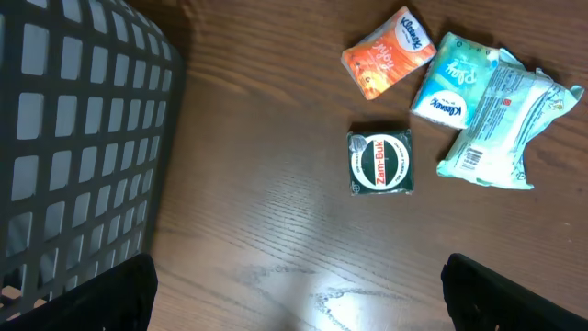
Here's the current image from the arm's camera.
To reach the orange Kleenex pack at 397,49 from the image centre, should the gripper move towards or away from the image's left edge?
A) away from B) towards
A) away from
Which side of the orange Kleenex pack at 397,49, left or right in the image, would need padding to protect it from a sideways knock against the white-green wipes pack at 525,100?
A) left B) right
B) right
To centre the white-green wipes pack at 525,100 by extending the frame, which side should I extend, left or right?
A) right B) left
A) right
